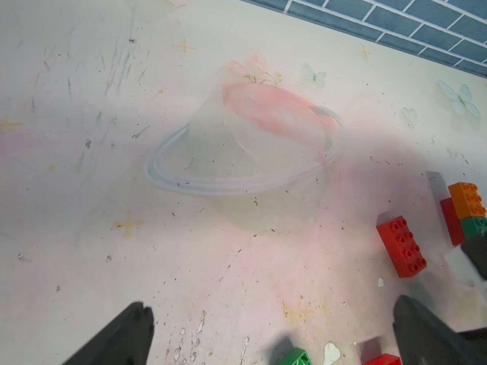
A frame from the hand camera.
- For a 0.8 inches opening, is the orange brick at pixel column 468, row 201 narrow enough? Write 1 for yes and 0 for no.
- 0
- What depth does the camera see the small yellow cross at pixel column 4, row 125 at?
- approx. 9 inches
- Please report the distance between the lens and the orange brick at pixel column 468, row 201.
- approx. 14 inches
